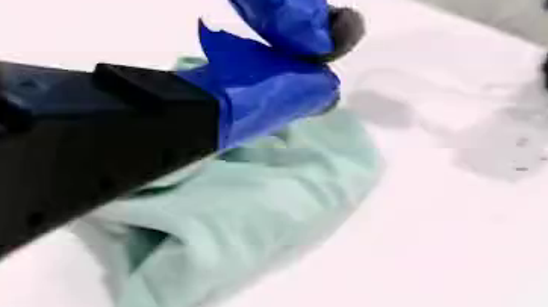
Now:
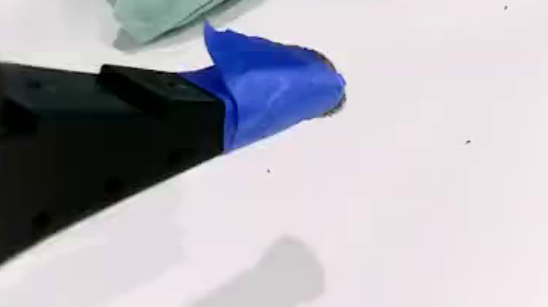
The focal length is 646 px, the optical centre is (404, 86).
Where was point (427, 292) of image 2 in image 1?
out of view
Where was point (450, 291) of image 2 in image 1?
out of view
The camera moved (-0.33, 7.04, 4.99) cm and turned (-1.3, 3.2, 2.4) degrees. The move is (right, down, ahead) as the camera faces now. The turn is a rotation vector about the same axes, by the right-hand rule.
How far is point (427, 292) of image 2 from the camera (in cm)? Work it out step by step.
Match in image 1: out of view, so can't triangulate
Depth ≈ 14.3 cm
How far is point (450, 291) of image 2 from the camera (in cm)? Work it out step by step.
Match in image 1: out of view, so can't triangulate
Depth ≈ 14.3 cm
